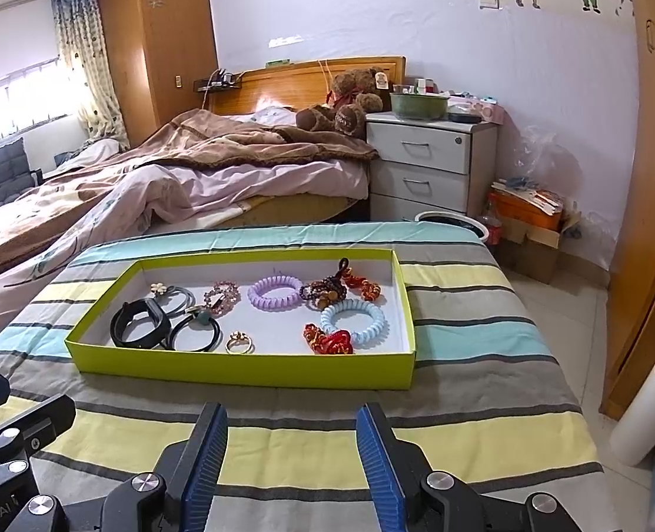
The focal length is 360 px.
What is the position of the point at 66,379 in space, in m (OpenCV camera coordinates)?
(-0.226, 0.092, 0.244)

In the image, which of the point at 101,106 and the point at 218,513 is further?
the point at 101,106

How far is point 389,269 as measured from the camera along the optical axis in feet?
1.166

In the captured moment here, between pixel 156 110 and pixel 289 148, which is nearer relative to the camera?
pixel 289 148

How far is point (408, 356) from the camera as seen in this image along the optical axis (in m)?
0.220

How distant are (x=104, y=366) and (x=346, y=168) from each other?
110.5 cm

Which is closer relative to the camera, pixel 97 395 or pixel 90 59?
pixel 97 395

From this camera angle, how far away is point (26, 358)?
0.870ft

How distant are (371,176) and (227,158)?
0.551 meters

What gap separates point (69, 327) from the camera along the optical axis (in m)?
0.313

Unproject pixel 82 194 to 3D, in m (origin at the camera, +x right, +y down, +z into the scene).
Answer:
(-0.896, -0.305, 1.115)

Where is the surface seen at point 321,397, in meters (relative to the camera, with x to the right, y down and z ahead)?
(-0.003, 0.088, 0.233)

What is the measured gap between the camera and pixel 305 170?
3.671 feet

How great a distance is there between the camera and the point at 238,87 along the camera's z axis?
212.8 cm

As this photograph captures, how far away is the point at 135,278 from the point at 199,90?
231.1 cm

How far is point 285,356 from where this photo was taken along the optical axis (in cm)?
22.3

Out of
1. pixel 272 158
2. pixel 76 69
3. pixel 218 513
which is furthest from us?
pixel 76 69

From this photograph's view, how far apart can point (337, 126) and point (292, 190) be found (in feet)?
1.348

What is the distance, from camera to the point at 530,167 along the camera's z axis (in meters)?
1.300

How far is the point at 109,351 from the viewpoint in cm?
23.4

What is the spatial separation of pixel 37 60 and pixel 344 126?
2.612 metres

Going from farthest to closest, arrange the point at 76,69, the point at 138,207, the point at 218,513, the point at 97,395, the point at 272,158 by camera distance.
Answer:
the point at 76,69 → the point at 272,158 → the point at 138,207 → the point at 97,395 → the point at 218,513

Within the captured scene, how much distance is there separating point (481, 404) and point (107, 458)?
0.841ft
